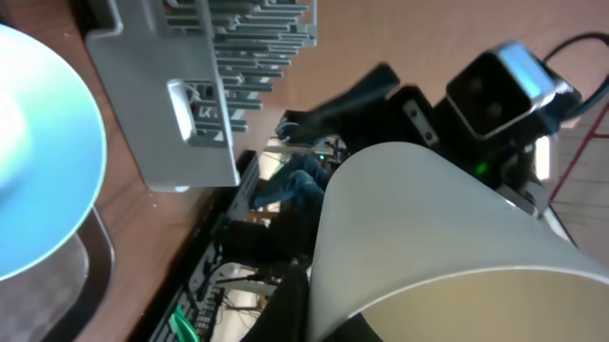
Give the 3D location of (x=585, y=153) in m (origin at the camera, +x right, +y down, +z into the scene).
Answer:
(2.241, -0.147, 2.460)

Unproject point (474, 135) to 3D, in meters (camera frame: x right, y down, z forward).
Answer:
(0.107, -0.023, 0.196)

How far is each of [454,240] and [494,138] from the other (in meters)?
0.16

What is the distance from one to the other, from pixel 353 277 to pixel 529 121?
0.565ft

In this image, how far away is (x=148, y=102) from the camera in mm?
259

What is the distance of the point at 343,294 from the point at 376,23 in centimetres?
81.3

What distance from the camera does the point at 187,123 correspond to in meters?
0.27

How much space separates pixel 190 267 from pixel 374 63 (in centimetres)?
67.1

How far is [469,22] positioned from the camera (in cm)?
72.1

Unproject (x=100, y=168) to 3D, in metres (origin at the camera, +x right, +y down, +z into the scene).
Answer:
(-0.131, -0.002, 0.194)

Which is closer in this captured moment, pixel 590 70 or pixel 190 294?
pixel 190 294

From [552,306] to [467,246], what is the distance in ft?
0.17

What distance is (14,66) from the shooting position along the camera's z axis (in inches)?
6.33

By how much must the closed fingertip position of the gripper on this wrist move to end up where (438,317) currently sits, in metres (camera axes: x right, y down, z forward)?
(0.045, 0.016, 0.008)

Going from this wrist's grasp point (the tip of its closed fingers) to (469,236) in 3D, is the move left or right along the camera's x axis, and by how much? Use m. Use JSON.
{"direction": "right", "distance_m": 0.034}

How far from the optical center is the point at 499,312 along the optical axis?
0.313ft

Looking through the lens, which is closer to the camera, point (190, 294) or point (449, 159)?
point (449, 159)

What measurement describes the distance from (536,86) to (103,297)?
0.34 meters

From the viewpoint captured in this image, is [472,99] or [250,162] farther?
[250,162]

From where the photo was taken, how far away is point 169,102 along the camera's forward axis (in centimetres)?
25.6

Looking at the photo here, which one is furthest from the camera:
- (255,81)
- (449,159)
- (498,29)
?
(498,29)

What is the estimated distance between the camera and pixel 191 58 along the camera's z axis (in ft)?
0.76

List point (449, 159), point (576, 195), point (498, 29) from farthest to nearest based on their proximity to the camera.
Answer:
1. point (576, 195)
2. point (498, 29)
3. point (449, 159)

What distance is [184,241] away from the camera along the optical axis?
1.334ft

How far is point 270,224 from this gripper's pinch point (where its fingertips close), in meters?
0.34

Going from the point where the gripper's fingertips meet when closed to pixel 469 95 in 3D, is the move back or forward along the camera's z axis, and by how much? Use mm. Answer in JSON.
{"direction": "forward", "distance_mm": 91}

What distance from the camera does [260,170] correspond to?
662mm
